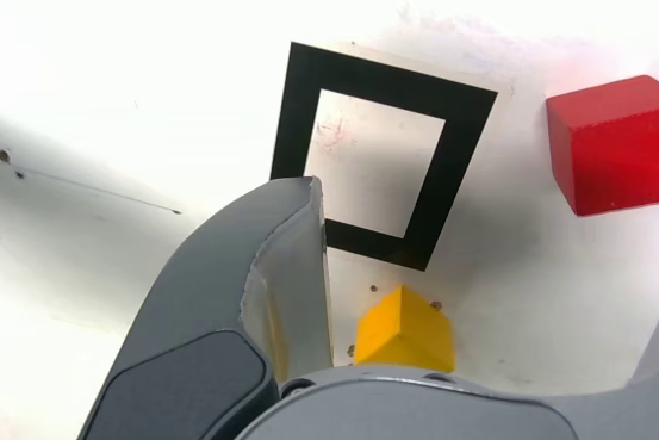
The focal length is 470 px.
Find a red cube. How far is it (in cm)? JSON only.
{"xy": [620, 135], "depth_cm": 17.2}
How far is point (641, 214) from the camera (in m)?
0.23
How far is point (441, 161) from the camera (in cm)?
23.1
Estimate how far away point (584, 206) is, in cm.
18.9
